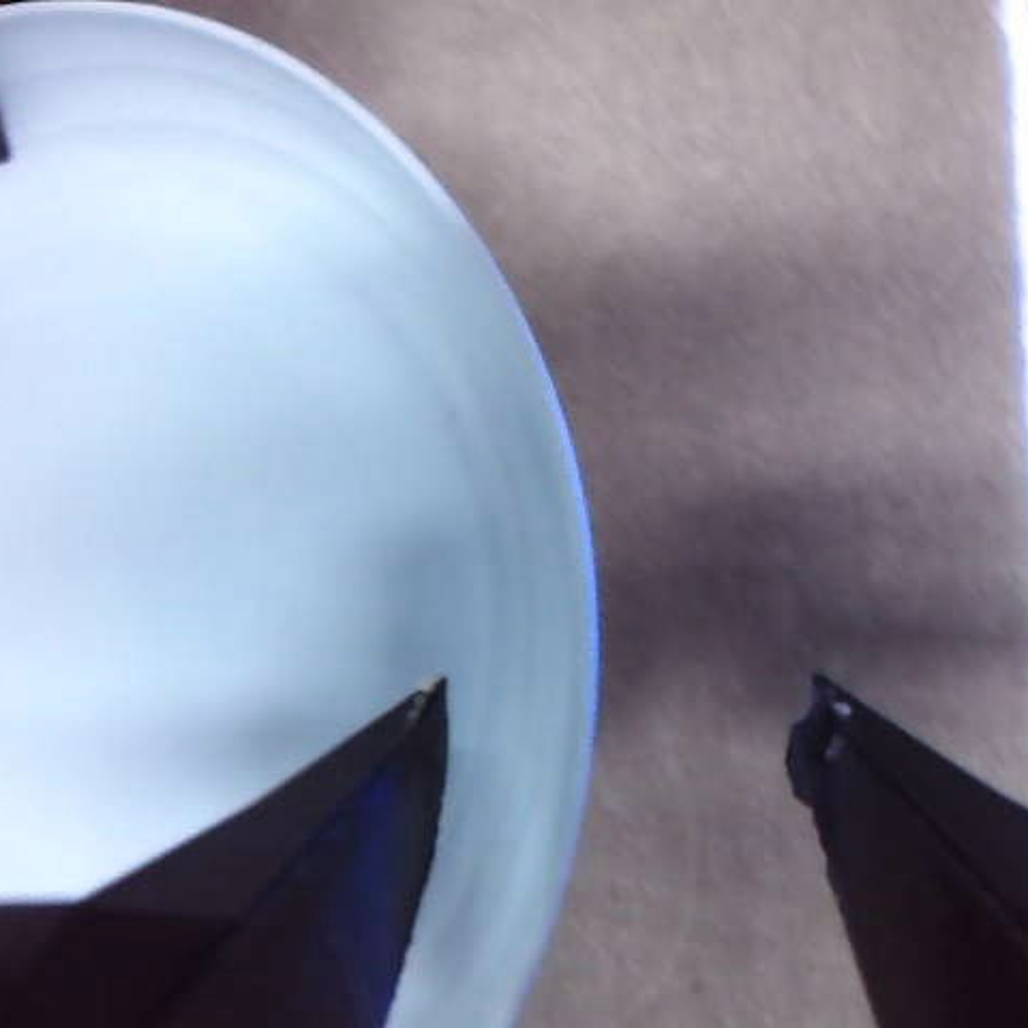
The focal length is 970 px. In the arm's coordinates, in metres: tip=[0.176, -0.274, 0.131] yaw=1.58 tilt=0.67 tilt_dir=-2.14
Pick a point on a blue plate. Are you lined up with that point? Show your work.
Blue plate: at (206, 493)
Where the gripper would land if it went straight down: (926, 636)
Error right in the image: about -0.110 m
Error up in the image: about 0.034 m
Image right, in the arm's axes = (cos(yaw), sin(yaw)) = (cos(1.58), sin(1.58)) = (-0.009, 1.000)
Image up, in the arm's axes = (-sin(yaw), cos(yaw)) = (-1.000, -0.009)
Move = error right * image right + error up * image up = -0.110 * (-0.009, 1.000) + 0.034 * (-1.000, -0.009) = (-0.033, -0.110) m
Goal = tip + move = (0.176, -0.274) + (-0.033, -0.110) = (0.143, -0.384) m
Distance to move = sqrt((-0.033)^2 + (-0.110)^2) = 0.115 m
Lined up (within 0.02 m)? 0.115 >= 0.02, so no
